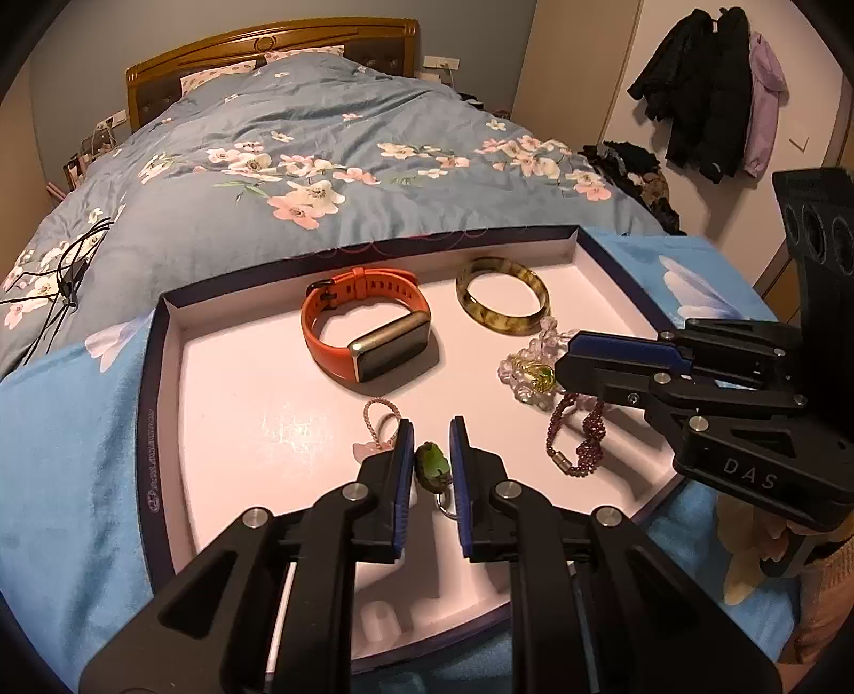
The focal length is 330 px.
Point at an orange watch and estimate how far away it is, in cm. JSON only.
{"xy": [389, 345], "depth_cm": 14.8}
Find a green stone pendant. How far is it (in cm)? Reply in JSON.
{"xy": [431, 463], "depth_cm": 12.7}
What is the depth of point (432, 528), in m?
0.12
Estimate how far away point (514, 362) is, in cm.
16.8
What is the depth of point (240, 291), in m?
0.16
